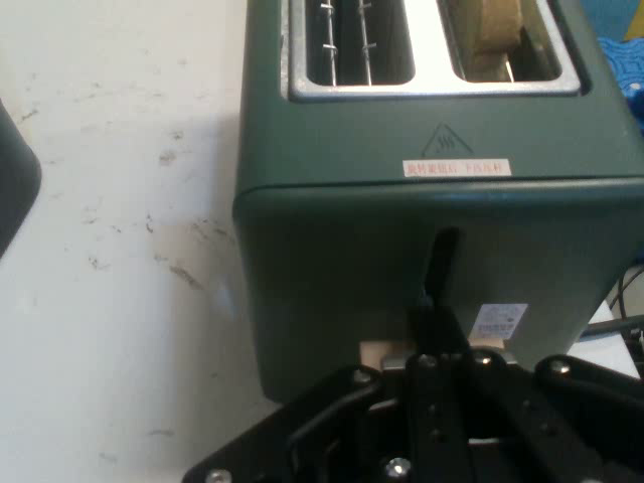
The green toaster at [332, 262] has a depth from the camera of 18.4 cm.
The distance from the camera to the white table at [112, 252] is 33.6 cm.
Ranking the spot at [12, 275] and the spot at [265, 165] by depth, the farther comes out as the spot at [12, 275].
